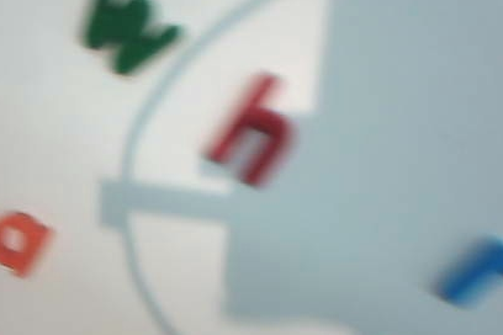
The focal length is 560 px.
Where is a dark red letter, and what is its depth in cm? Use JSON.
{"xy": [253, 116], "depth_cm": 16.9}
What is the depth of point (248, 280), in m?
0.188
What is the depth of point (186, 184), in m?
0.184
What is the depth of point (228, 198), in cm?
18.1
